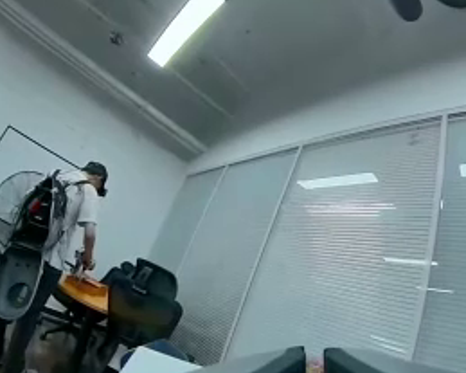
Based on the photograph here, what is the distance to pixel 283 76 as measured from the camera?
355.1 cm

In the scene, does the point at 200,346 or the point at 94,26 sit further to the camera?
the point at 94,26

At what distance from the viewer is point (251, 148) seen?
3.11m

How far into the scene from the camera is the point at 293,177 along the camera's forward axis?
7.312 feet

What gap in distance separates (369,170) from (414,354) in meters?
1.15

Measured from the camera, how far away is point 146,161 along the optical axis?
4354 mm

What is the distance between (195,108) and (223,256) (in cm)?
291.5

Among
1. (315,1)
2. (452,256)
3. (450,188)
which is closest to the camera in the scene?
(452,256)

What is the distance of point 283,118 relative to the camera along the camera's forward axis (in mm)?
2912

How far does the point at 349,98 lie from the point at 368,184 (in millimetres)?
994

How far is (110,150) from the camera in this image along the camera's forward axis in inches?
160.89

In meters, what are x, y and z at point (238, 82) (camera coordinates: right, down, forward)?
(0.038, -1.571, 4.062)

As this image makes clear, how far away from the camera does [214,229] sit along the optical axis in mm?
2875

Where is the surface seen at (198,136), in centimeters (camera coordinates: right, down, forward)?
(-57.5, -83.1, 462.2)

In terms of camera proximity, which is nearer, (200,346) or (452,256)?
(452,256)

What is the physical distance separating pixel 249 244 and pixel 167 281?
742 mm

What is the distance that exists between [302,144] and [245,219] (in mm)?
850

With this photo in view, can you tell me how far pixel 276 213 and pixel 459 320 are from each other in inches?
60.61

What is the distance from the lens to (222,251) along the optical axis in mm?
2546

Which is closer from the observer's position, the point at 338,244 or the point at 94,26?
the point at 338,244

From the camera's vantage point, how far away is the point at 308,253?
5.557 feet

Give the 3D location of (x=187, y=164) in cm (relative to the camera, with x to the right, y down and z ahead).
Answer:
(-75.8, -36.2, 471.5)

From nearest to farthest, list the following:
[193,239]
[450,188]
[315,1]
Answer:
[450,188]
[315,1]
[193,239]
